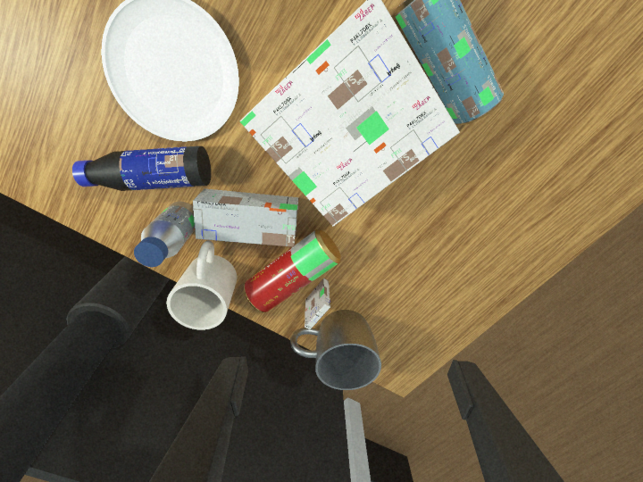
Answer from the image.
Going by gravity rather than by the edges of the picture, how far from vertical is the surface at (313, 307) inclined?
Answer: roughly 0 degrees
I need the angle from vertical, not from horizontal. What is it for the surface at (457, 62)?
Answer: roughly 78 degrees
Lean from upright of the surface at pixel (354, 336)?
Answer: roughly 1 degree
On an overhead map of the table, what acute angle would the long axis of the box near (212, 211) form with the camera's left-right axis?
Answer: roughly 6 degrees
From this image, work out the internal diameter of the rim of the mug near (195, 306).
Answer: roughly 0.066 m
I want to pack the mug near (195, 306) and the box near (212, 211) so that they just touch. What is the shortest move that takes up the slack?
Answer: roughly 0.007 m
